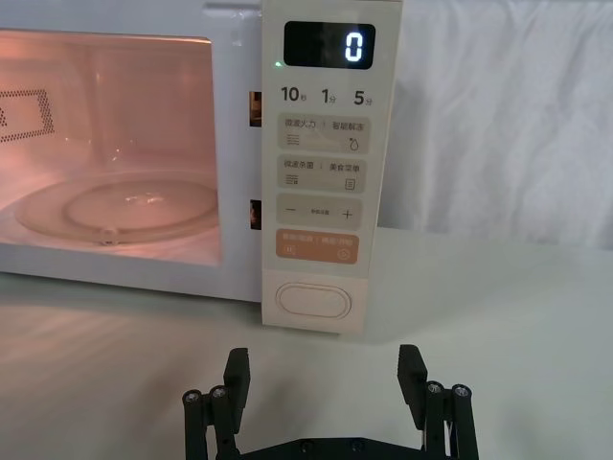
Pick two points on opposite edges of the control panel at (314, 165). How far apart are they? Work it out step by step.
Real size ≈ 7.9 cm
Edge pixels: (262, 165), (382, 166)
Size in pixels = √((382 − 262)² + (166 − 165)²) = 120 px
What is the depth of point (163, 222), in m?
0.385
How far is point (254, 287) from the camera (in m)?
0.315
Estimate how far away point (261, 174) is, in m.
0.256
